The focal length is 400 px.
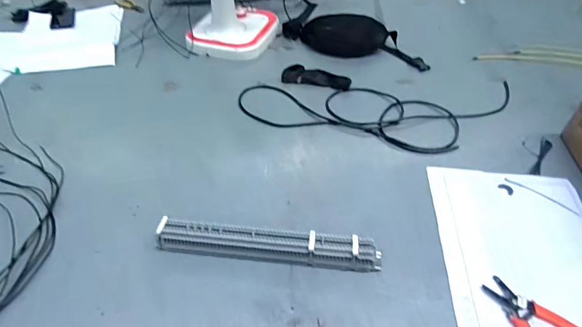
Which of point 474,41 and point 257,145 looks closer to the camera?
point 257,145

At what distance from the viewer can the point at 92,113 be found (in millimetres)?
1033

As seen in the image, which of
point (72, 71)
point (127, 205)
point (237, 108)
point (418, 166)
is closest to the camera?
point (127, 205)

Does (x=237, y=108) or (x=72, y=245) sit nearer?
(x=72, y=245)

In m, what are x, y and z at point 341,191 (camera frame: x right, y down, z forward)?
(0.105, 0.058, 0.834)

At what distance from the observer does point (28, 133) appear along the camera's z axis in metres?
0.944

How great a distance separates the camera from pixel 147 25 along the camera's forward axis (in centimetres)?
131.9

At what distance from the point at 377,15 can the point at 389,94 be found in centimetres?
58.2

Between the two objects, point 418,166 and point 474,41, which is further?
point 474,41

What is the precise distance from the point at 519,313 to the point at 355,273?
0.863 feet

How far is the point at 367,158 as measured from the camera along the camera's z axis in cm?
91.4

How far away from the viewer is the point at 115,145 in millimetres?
945

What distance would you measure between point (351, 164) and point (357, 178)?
0.046 metres

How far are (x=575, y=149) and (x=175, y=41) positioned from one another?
1.155 meters

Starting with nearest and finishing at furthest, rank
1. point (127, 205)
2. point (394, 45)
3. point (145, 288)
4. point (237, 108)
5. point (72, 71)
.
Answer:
1. point (145, 288)
2. point (127, 205)
3. point (237, 108)
4. point (72, 71)
5. point (394, 45)

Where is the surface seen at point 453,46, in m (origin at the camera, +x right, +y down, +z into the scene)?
(0.569, -0.408, 1.398)

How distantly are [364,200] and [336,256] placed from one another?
0.187m

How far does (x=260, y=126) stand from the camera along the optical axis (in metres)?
0.994

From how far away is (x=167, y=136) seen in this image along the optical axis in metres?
0.969

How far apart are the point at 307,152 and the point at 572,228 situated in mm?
549

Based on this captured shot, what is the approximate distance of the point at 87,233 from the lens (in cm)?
73.8

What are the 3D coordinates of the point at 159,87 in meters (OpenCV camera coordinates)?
(-0.374, -0.216, 1.132)

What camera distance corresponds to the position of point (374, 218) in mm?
777
